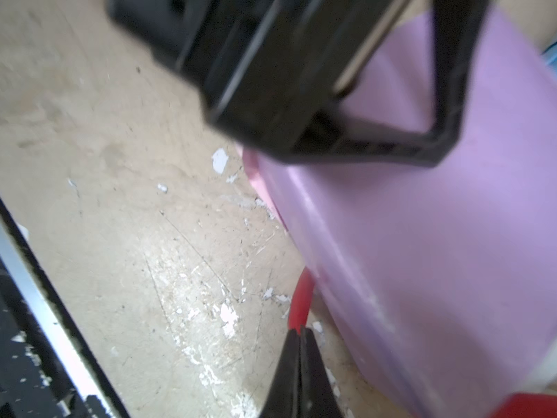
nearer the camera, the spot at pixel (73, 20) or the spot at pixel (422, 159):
spot at pixel (422, 159)
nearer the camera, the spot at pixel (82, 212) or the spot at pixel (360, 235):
spot at pixel (360, 235)
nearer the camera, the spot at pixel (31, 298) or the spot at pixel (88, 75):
spot at pixel (31, 298)
